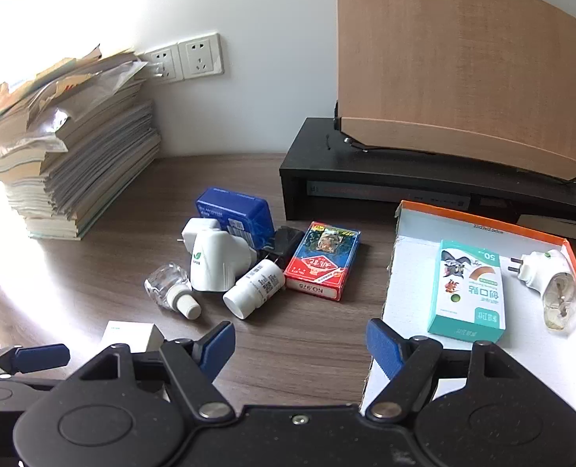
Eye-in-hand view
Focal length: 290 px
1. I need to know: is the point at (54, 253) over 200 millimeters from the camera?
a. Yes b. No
a.
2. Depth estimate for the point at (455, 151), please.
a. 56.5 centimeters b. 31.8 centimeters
b.
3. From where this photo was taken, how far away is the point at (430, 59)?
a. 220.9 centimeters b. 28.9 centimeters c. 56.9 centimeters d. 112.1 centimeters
b.
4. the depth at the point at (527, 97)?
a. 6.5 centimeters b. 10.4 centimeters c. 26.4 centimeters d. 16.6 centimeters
c.
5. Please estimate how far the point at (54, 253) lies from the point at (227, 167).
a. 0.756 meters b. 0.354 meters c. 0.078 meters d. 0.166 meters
b.
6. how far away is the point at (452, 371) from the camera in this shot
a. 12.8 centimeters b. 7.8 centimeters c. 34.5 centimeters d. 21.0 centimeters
b.
